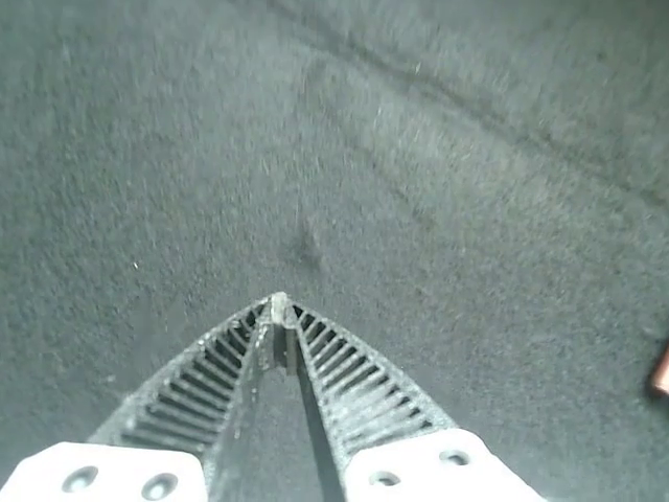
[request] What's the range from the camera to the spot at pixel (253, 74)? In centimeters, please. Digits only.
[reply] 19
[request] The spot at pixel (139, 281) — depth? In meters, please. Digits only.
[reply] 0.17
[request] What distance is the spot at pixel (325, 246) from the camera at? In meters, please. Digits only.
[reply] 0.18
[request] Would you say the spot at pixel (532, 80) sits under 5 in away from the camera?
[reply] No
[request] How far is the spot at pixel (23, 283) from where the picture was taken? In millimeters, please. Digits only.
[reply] 169
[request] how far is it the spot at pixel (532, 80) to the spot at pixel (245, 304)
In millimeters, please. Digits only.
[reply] 150
